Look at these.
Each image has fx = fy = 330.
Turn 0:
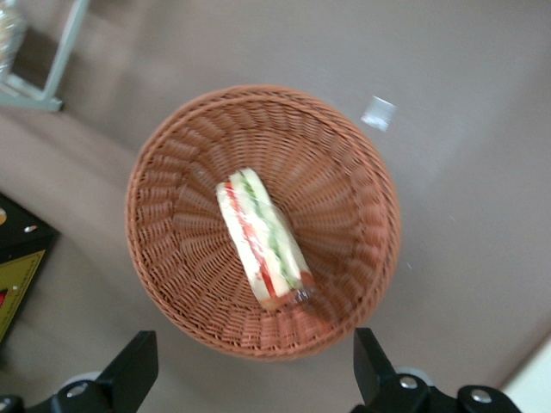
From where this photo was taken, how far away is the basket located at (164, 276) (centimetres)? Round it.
39 centimetres.
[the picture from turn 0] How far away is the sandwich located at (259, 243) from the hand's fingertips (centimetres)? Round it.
15 centimetres.
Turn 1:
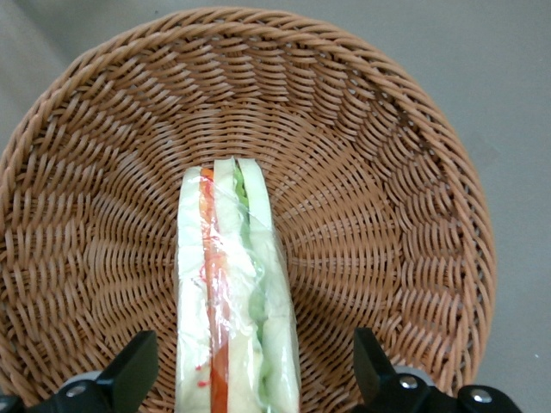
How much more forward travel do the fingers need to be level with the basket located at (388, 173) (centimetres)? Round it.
6 centimetres.
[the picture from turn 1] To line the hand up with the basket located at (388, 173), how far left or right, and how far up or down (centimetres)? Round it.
8 centimetres right / 7 centimetres up.
